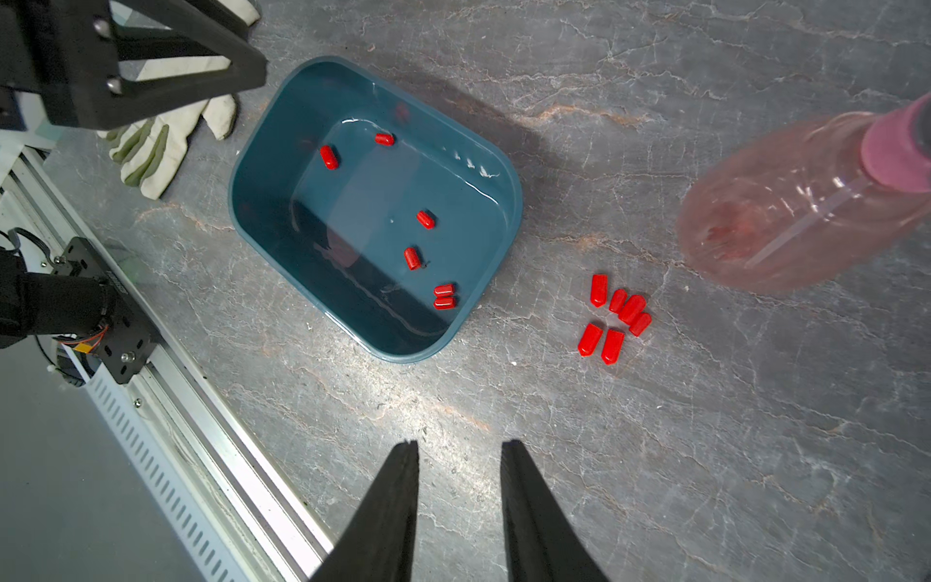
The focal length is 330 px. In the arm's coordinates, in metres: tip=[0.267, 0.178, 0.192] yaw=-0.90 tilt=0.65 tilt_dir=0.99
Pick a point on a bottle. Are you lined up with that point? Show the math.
Bottle: at (786, 212)
Going straight down, the gripper lands at: (512, 382)
Error right in the picture ≈ 0.142 m
Error up in the picture ≈ 0.090 m
Picture right, in the arm's axes = (cos(yaw), sin(yaw)) = (cos(-0.90), sin(-0.90)) = (0.622, -0.783)
Picture up, in the arm's axes = (-sin(yaw), cos(yaw)) = (0.783, 0.622)
Move = error right × picture right + error up × picture up = 0.142 × (0.622, -0.783) + 0.090 × (0.783, 0.622) = (0.159, -0.055) m
Goal = tip + move = (0.267, 0.178) + (0.159, -0.055) = (0.426, 0.123) m
Distance to move = √(0.159² + (-0.055)²) = 0.168 m
Lined up (within 0.02 m)? 0.168 ≥ 0.02, so no
